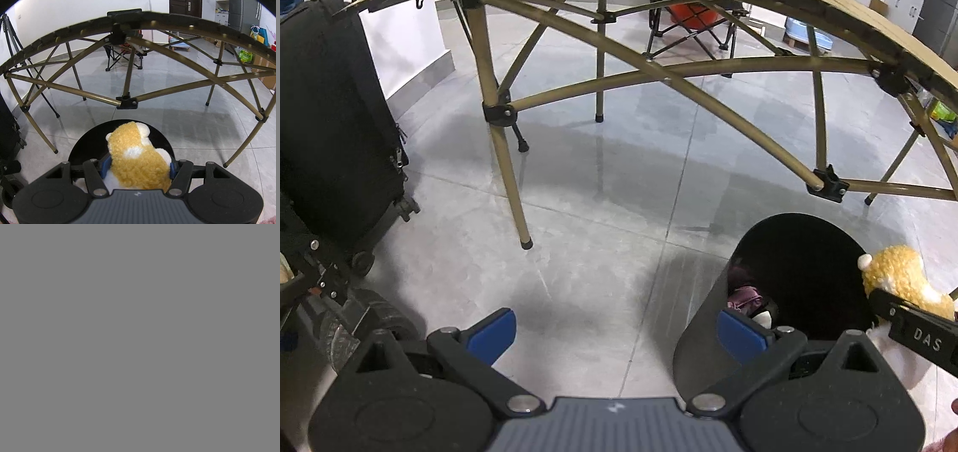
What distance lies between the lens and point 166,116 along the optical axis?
0.686m

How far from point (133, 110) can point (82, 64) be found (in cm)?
114.5

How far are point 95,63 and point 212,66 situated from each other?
1.371 metres

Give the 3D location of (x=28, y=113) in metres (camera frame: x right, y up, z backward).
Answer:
(-0.422, 0.042, -0.357)

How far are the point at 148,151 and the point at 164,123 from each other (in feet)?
1.842

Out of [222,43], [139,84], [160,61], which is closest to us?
[222,43]

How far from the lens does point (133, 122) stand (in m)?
0.142

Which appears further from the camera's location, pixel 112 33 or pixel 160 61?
pixel 160 61

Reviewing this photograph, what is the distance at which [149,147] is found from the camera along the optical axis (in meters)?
0.116

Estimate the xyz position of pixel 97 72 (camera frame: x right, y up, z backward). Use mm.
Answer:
(-408, 516, -1133)

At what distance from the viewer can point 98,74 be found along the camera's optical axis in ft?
3.550

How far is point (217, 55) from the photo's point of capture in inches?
65.38

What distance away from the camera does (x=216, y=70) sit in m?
0.552

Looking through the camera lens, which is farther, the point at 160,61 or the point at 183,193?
the point at 160,61

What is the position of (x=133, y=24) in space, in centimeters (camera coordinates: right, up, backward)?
(-0.9, 15.4, -15.2)

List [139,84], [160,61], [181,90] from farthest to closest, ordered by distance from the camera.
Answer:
[160,61]
[139,84]
[181,90]

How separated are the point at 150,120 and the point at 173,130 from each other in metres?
0.134

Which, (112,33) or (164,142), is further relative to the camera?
(164,142)

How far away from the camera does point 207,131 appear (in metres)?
0.604

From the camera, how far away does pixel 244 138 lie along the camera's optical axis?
0.553 meters

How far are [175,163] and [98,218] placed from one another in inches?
3.08

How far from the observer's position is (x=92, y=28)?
0.154 meters

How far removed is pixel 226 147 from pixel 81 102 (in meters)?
0.925
